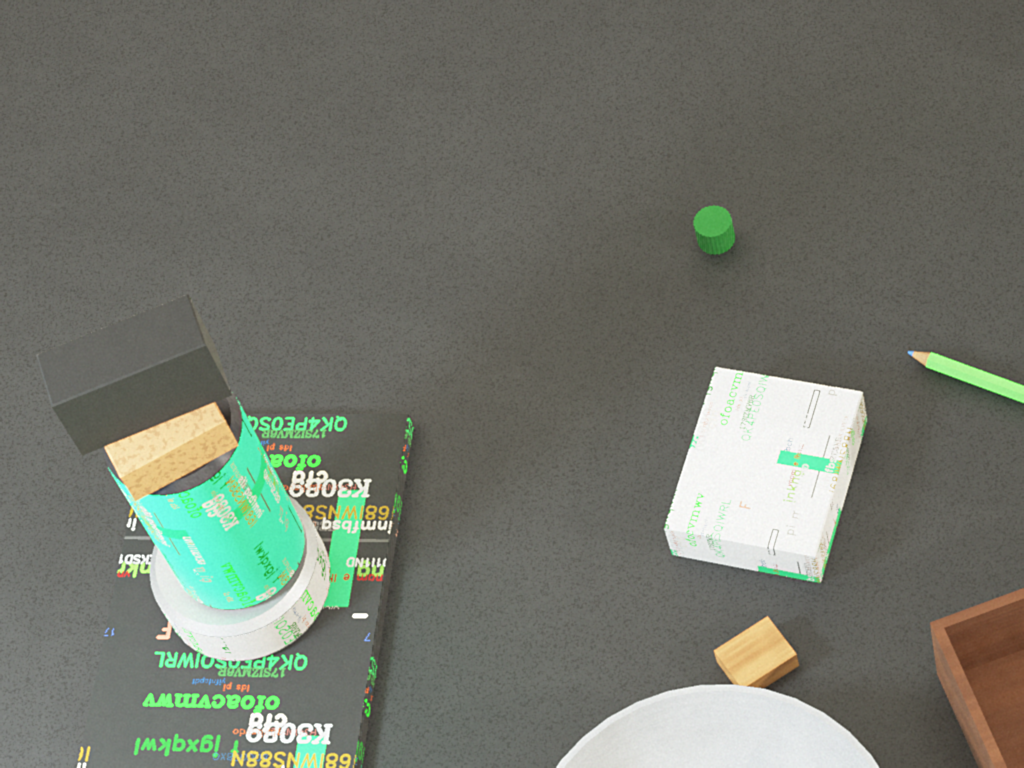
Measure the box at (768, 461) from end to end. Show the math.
Actual size ~ 9.7 cm
Edges: (739, 566), (792, 380)
Size in the image = sqrt((792 - 739)**2 + (566 - 380)**2) = 193 px
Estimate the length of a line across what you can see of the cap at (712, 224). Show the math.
Actual size ~ 2.4 cm
Edges: (709, 207), (719, 253)
Size in the image = sqrt((719 - 709)**2 + (253 - 207)**2) = 47 px
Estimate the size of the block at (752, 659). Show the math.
Actual size ~ 3.2 cm
Edges: (728, 676), (784, 640)
Size in the image = sqrt((784 - 728)**2 + (676 - 640)**2) = 67 px
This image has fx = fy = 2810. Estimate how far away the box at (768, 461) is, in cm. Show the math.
Depth = focal length * actual size / size in the image = 2810 * 9.7 / 193 = 141.2 cm
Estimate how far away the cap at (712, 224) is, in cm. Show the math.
Depth = focal length * actual size / size in the image = 2810 * 2.4 / 47 = 143.5 cm
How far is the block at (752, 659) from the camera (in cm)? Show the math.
Depth = focal length * actual size / size in the image = 2810 * 3.2 / 67 = 134.2 cm
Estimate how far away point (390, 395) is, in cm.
146.1
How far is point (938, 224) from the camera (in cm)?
145.2
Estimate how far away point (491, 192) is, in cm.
151.8
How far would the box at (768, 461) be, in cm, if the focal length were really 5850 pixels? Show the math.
Depth = focal length * actual size / size in the image = 5850 * 9.7 / 193 = 294.0 cm
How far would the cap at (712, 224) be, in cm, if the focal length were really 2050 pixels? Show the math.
Depth = focal length * actual size / size in the image = 2050 * 2.4 / 47 = 104.7 cm
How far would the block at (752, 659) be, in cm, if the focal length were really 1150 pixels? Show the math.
Depth = focal length * actual size / size in the image = 1150 * 3.2 / 67 = 54.9 cm
